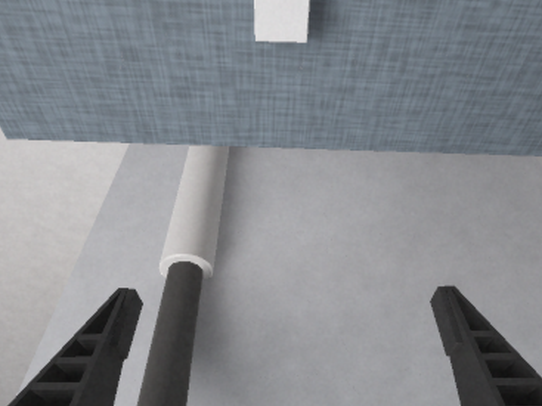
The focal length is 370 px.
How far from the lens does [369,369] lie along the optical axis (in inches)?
21.41

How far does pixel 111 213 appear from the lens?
0.770 meters

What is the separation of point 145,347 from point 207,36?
442 mm

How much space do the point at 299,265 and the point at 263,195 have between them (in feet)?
0.656

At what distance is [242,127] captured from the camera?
47.2cm

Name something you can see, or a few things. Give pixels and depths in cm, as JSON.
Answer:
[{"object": "cube", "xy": [281, 5], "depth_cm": 33.3}]

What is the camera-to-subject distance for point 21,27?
39.7 cm

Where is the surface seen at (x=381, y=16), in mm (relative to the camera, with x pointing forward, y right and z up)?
(383, 113, 187)

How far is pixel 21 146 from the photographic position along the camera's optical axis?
4.669 ft

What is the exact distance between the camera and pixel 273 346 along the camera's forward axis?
22.42 inches

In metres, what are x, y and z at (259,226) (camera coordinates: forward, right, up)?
(0.753, -0.022, -0.049)

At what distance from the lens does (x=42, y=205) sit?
1.626 meters

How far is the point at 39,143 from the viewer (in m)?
1.414

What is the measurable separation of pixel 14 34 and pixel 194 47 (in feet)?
0.584
